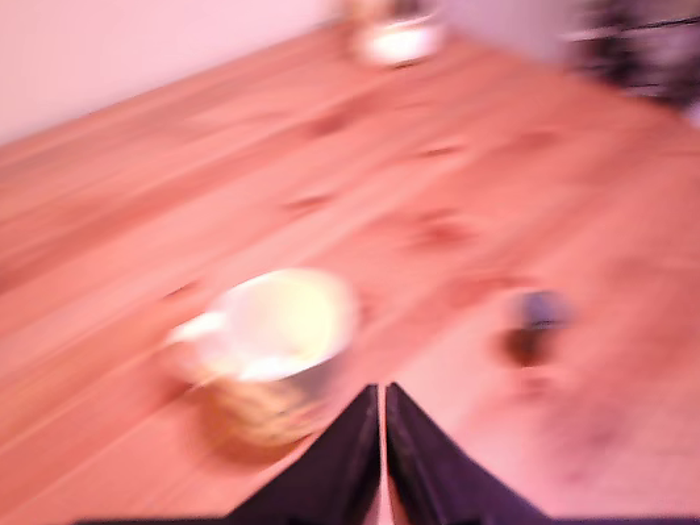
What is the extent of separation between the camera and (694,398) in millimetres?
413

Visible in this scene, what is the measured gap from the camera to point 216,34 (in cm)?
77.6

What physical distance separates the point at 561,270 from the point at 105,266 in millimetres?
392

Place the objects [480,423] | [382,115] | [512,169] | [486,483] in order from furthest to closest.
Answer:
[382,115] → [512,169] → [480,423] → [486,483]

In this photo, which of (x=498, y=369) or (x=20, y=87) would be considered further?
(x=20, y=87)

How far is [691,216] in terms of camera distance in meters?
0.555

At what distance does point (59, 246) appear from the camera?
1.768 ft

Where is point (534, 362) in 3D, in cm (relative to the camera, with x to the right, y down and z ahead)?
(13.7, 7.4, 43.7)

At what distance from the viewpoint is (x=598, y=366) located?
0.434m

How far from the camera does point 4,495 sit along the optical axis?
369 mm

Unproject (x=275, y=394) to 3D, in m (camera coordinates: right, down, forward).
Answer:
(-0.044, 0.078, 0.351)

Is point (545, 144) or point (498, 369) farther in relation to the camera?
point (545, 144)

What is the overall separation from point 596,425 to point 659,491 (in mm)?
53

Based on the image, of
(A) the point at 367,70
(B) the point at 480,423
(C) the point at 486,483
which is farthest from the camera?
(A) the point at 367,70

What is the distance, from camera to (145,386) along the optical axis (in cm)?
42.7

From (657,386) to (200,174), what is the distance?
0.458 meters

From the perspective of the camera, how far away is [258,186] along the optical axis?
60.1 centimetres

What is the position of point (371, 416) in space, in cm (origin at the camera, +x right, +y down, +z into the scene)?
(0.4, 2.9, 10.9)

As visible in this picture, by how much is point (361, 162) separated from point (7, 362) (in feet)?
1.214

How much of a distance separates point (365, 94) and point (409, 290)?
334 millimetres

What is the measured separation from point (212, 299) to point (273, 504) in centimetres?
42.2

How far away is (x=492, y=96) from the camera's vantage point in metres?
0.723

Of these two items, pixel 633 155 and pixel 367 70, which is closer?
pixel 633 155
